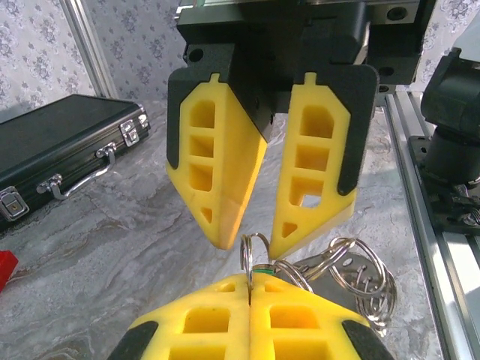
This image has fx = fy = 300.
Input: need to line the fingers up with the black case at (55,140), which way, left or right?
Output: Left for the black case.
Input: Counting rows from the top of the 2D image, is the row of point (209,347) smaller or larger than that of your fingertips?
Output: The row number is larger for point (209,347).
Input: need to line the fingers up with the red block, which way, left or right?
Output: Left for the red block.
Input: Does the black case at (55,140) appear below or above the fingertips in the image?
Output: The black case at (55,140) appears above the fingertips in the image.
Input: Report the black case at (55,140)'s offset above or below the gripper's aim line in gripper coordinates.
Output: It's 6 cm down.
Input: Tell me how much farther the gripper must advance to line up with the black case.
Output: 33 cm or so.
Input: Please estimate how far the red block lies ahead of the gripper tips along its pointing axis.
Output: It's 18 cm.
